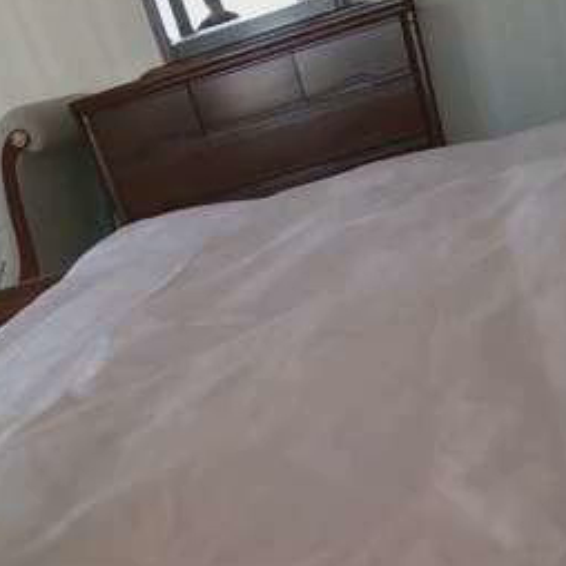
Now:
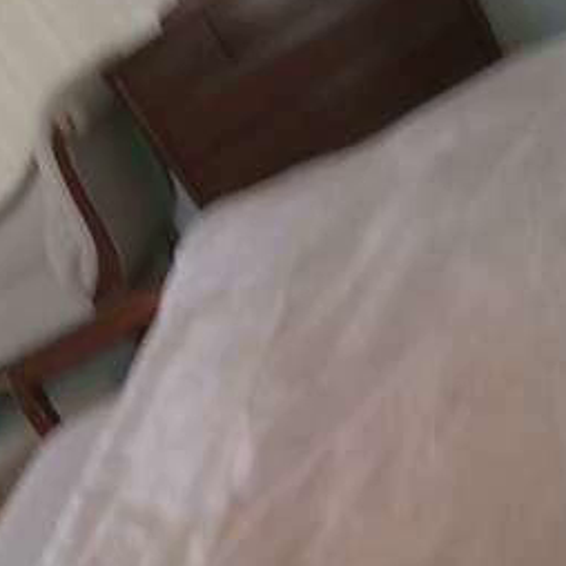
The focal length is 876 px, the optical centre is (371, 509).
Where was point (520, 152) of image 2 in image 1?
[450, 186]
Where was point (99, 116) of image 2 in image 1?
[56, 142]
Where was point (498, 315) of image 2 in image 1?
[394, 280]
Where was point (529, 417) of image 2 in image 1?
[402, 346]
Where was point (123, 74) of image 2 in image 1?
[91, 111]
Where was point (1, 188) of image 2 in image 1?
out of view
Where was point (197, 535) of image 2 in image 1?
[12, 423]
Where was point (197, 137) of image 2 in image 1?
[150, 191]
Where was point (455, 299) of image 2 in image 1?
[355, 270]
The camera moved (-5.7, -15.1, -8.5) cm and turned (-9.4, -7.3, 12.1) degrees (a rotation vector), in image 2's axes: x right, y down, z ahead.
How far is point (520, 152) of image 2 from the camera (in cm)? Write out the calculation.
Same point in image 1: (450, 186)
Lens distortion: small
Corrected for the turn = (450, 186) rotated by (9.4, 7.3, -12.1) degrees = (482, -18)
Parallax in y = -18 - 152 = -170 px
Pixels from centre = -18 - 509 = -527 px
Depth = (focal length × move down - pixels from centre × move ahead) / parallax = (876 × (-15.1) - (-527) × (-8.5)) / (-170) = (-13227.6 - 4479.5) / (-170) = -17707.1 / (-170) = 104.2 cm
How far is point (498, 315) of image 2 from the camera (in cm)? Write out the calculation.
Same point in image 1: (394, 280)
Lens distortion: small
Corrected for the turn = (394, 280) rotated by (9.4, 7.3, -12.1) degrees = (443, 104)
Parallax in y = 104 - 315 = -211 px
Pixels from centre = 104 - 509 = -405 px
Depth = (focal length × move down - pixels from centre × move ahead) / parallax = (876 × (-15.1) - (-405) × (-8.5)) / (-211) = (-13227.6 - 3442.5) / (-211) = -16670.1 / (-211) = 79.0 cm
